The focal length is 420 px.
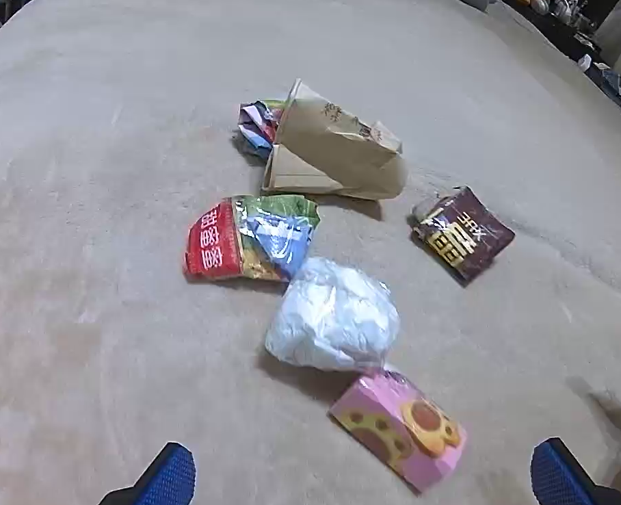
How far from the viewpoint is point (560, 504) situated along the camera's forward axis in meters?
0.075

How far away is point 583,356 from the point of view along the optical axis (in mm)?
258

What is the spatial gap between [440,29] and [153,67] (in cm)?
55.9

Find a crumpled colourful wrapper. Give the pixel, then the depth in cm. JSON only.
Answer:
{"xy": [259, 124], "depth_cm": 26.1}

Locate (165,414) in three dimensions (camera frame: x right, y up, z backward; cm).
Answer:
(-6.4, -6.7, -16.6)

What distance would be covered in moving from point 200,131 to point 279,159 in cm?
7.5

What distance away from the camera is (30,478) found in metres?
0.129

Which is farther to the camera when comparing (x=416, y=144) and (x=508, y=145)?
(x=508, y=145)

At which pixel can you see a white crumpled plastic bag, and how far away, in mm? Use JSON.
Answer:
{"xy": [333, 323], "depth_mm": 175}

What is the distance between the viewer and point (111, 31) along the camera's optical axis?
364 millimetres

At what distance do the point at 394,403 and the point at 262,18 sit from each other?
1.562 ft

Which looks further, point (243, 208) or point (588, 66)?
point (588, 66)

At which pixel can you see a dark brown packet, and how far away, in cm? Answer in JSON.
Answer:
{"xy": [463, 234], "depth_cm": 26.5}

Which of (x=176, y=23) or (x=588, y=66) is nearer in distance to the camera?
(x=176, y=23)

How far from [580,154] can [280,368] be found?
1.765ft

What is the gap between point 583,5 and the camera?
5.096 ft

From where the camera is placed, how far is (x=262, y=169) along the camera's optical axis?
271 millimetres

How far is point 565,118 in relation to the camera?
0.589 meters

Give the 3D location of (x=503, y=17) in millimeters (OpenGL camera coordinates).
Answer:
(616, 853, -1199)

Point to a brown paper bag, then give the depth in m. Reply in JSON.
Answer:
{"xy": [340, 152], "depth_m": 0.243}

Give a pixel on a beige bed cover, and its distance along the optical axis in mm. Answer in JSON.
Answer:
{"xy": [22, 285], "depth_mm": 183}

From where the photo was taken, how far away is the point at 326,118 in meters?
0.230
